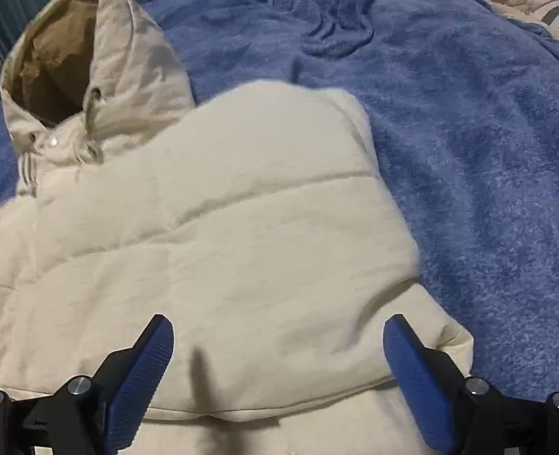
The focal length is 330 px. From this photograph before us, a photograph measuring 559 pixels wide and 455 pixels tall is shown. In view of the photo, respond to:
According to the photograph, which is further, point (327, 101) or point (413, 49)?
point (413, 49)

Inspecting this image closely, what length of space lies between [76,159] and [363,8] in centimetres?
49.9

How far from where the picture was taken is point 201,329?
144 mm

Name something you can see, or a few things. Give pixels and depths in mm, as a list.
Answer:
- jacket [226,260]: 162 mm
- blue blanket [518,154]: 195 mm

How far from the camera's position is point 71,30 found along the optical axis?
1.073 feet

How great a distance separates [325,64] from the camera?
417mm

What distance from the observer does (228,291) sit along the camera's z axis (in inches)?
5.97

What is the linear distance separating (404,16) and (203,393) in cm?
50.2

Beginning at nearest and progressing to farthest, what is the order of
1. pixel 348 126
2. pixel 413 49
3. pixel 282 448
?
pixel 282 448
pixel 348 126
pixel 413 49

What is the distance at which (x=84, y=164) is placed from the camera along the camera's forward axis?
0.985 feet

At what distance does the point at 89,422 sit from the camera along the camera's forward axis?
60 mm

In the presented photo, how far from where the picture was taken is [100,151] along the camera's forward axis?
296 millimetres

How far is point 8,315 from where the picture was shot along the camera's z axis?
0.175 meters

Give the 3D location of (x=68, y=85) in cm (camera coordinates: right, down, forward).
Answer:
(-30.4, -20.8, 37.0)

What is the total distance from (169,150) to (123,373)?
7.28 inches

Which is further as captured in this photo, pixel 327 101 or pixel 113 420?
pixel 327 101

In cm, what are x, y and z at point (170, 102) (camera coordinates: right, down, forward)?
(-11.6, -13.4, 31.9)

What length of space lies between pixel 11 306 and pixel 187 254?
6.32 inches
